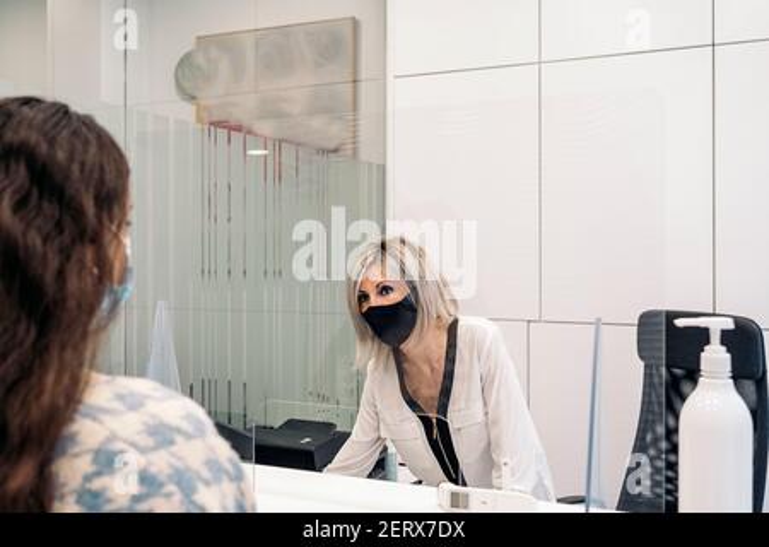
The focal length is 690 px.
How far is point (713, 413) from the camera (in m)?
0.762
